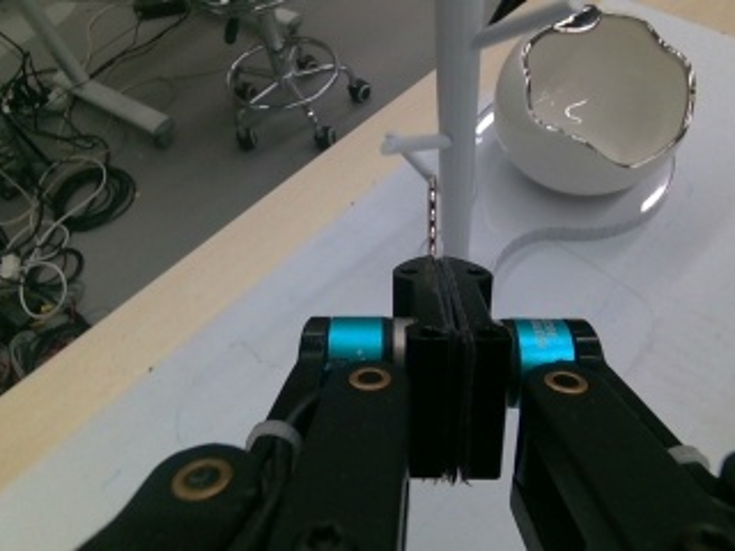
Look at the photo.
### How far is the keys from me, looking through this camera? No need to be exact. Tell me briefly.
I can't spot any keys.

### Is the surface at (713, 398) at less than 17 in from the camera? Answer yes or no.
Yes.

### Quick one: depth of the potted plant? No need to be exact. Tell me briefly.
I can't see the potted plant here.

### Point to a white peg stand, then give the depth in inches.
(455, 127), 10 in

